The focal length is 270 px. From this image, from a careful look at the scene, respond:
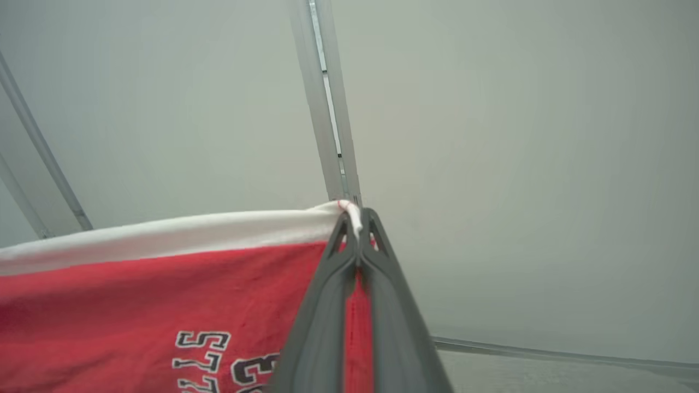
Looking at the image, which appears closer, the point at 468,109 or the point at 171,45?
the point at 468,109

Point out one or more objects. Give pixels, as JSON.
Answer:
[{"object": "red garment", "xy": [164, 305]}]

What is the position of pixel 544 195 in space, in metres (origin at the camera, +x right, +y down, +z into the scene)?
(0.367, 0.000, 0.495)

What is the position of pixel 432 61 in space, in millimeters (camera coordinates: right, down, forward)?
(145, -229, 458)

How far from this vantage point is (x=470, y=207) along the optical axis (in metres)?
0.551

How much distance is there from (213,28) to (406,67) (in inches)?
15.68

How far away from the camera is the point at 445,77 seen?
46.3 centimetres

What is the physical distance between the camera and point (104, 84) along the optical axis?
0.680m

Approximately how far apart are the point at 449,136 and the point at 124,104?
0.811 meters

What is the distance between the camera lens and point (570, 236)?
0.512 meters

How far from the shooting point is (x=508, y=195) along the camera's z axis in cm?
51.7

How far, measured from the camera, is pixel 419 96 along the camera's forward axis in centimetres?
49.1

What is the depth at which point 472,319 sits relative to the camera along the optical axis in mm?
671

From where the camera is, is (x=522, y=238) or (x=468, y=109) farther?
(x=522, y=238)

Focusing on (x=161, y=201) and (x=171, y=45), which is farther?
(x=161, y=201)

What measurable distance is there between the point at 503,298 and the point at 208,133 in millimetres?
803

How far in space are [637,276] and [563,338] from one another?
0.719ft

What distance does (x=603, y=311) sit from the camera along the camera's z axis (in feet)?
1.814
